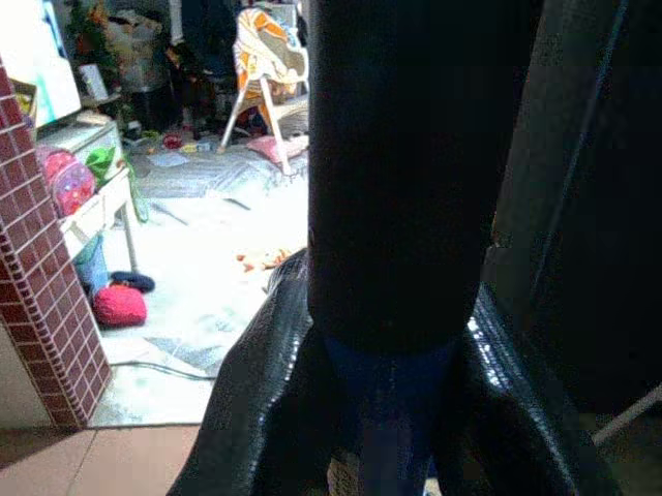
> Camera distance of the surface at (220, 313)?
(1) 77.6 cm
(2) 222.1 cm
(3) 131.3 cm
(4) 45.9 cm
(3) 131.3 cm
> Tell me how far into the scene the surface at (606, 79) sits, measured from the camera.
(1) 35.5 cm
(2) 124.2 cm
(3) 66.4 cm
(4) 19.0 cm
(3) 66.4 cm
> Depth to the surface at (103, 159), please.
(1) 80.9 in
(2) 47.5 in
(2) 47.5 in
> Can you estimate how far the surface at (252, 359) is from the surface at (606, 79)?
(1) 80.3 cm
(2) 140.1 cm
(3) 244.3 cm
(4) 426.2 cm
(1) 80.3 cm
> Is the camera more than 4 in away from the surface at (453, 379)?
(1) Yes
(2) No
(2) No
